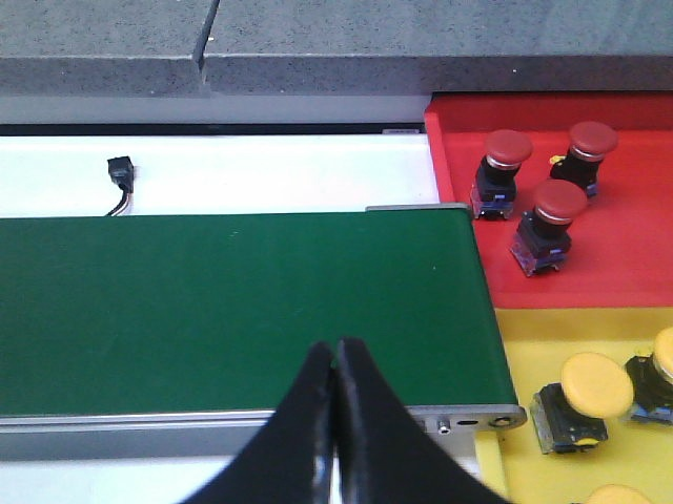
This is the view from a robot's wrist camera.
(1) Which half, top or bottom, does the small black connector located at (x=121, y=173) occupy after the frame is given a three-quarter turn anticlockwise?
Solution: top
(2) Does the small black connector located at (x=121, y=173) lie within pixel columns 0 to width / 2?
Solution: yes
(3) Is a rightward sweep from the image centre the one that risks meeting the yellow tray located at (x=526, y=348)?
Solution: yes
